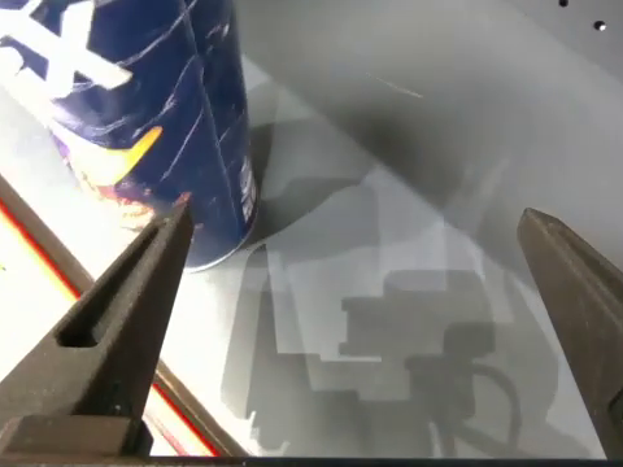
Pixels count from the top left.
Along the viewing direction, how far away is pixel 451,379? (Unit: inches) roughly 7.3 inches
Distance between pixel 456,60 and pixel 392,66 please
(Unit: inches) roughly 1.8 inches
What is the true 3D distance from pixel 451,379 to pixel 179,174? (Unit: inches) roughly 5.6 inches
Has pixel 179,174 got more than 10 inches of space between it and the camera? no
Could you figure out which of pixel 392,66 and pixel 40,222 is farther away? pixel 392,66
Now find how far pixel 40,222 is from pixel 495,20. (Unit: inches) roughly 12.0 inches
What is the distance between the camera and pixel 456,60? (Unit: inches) roughly 10.6 inches
